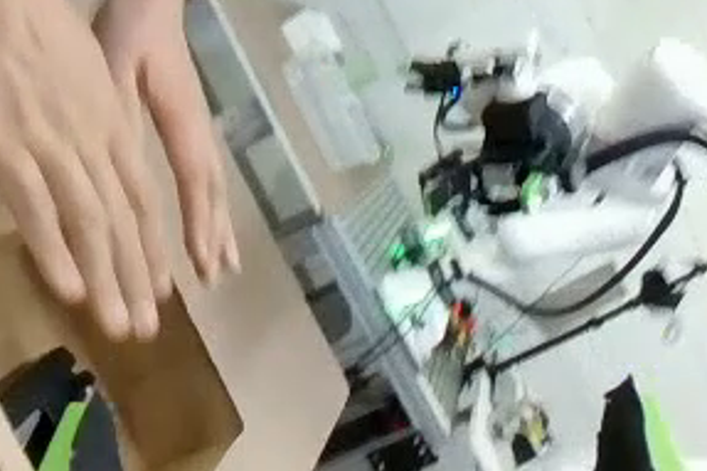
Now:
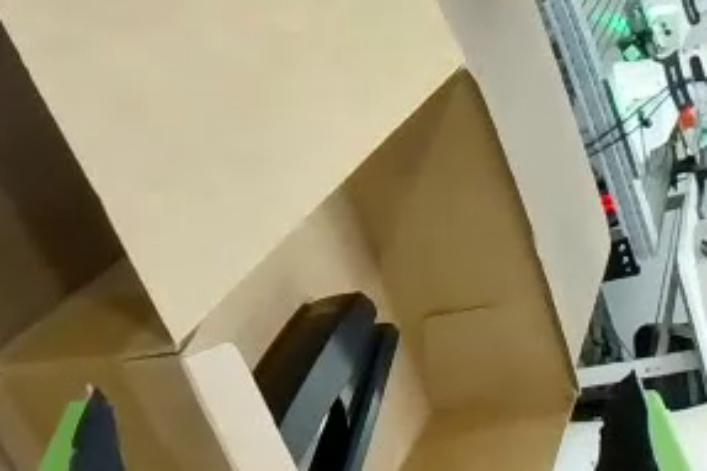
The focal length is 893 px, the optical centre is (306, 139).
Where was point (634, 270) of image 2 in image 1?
[432, 458]
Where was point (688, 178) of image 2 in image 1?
[479, 375]
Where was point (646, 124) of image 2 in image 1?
[420, 325]
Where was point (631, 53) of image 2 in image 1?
[402, 266]
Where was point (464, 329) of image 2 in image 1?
[155, 388]
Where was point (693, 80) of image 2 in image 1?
[455, 279]
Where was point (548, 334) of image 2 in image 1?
[211, 380]
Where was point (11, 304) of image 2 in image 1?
out of view
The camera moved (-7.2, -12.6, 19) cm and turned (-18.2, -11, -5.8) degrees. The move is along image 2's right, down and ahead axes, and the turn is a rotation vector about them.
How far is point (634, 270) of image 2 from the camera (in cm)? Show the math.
In image 1: (432, 458)
Lens distortion: too large to triangulate
Estimated depth ~ 180.7 cm
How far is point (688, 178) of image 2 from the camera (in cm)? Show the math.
In image 1: (479, 375)
Lens distortion: too large to triangulate
Estimated depth ~ 212.2 cm
